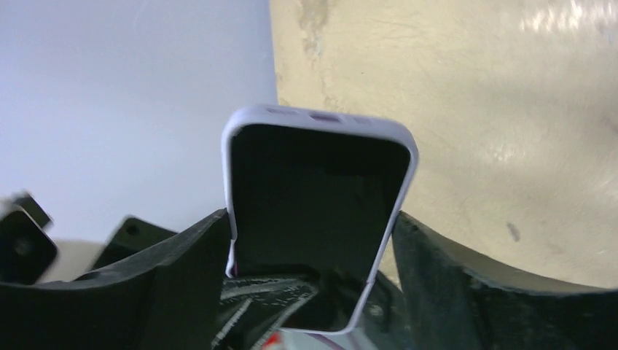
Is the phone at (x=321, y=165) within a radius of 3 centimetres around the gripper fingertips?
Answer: Nope.
